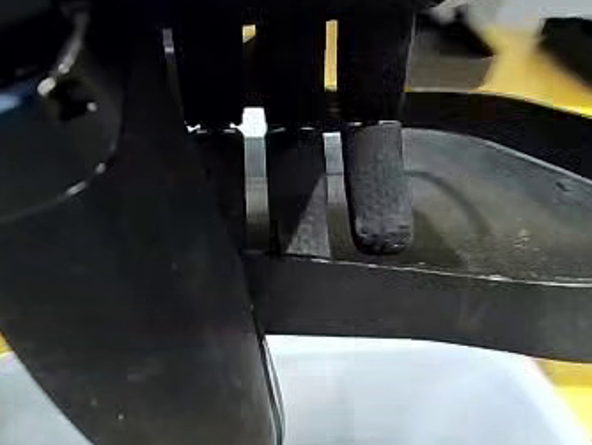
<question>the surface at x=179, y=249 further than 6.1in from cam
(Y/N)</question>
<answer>N</answer>
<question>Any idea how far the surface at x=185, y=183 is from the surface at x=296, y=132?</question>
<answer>76mm</answer>
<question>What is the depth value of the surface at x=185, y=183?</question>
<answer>65mm</answer>
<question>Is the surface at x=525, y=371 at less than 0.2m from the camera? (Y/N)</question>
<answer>N</answer>
